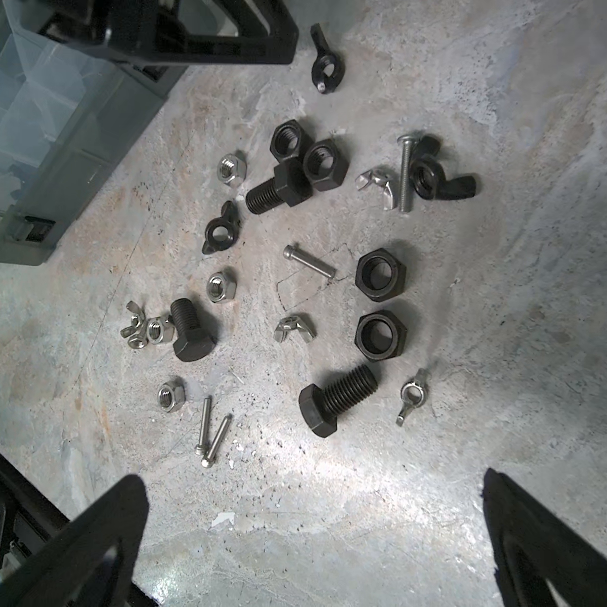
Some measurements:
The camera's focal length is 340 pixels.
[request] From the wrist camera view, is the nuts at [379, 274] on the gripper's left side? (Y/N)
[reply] N
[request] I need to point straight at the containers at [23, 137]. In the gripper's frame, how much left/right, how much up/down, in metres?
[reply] 0.258 metres to the left and 0.073 metres up
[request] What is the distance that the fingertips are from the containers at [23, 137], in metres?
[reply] 0.382 metres
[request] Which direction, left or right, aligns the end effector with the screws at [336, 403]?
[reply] right
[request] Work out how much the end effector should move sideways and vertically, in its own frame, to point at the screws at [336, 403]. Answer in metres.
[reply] 0.016 metres to the right and 0.038 metres down
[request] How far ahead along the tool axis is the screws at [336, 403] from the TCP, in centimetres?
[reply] 7.6 centimetres
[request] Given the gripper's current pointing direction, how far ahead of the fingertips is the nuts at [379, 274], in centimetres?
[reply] 11.1 centimetres
